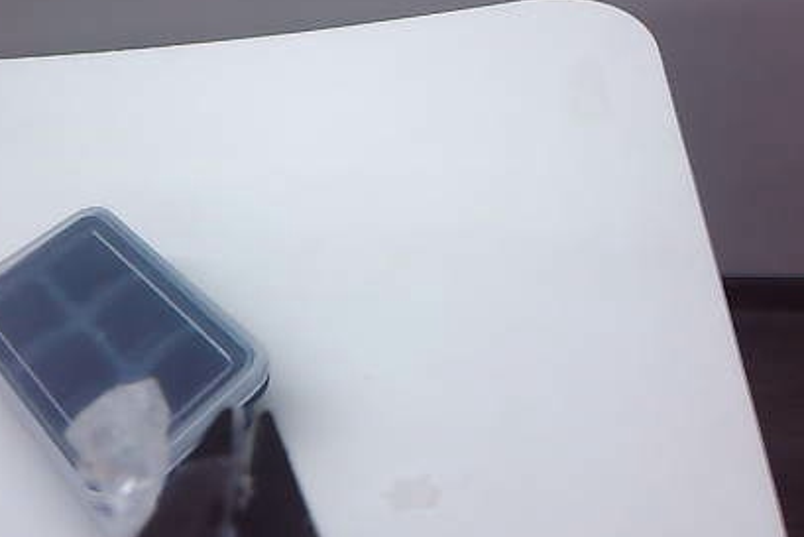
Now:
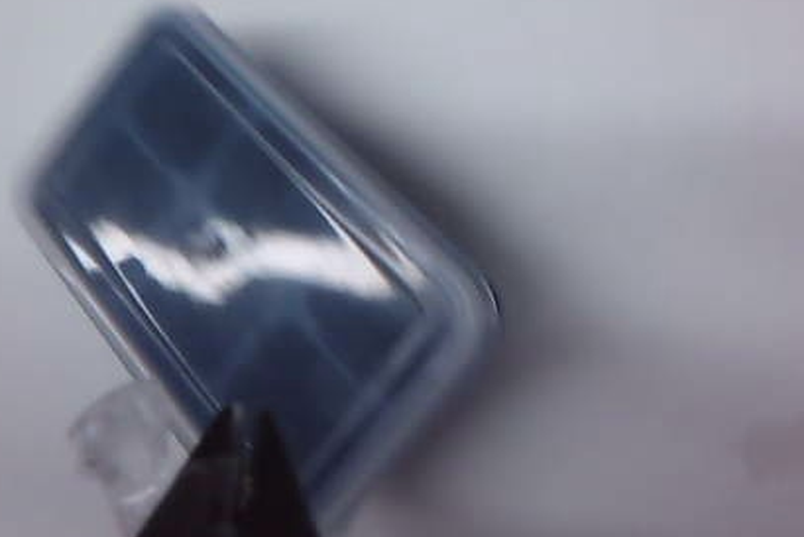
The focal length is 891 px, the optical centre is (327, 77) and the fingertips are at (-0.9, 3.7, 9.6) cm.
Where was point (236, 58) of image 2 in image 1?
[138, 235]
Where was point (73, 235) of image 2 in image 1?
out of view
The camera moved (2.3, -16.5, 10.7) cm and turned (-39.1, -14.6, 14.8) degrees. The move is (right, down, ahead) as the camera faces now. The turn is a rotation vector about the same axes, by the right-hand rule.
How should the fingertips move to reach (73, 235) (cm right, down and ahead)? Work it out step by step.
Same point in image 1: out of view, so can't triangulate
Depth ≈ 21.5 cm
Right of the camera = (x − centre x) × depth / focal length = (73 − 327) × 21.5 / 891 = -6.1 cm
Down from the camera = (y − centre y) × depth / focal length = (235 − 77) × 21.5 / 891 = 3.8 cm
Offset = (right, down, depth) − fingertips = (-6.1, 3.8, 21.5) − (-0.9, 3.7, 9.6) = (-5.2, 0.1, 11.9) cm
Would closing now pinch that exact spot? no
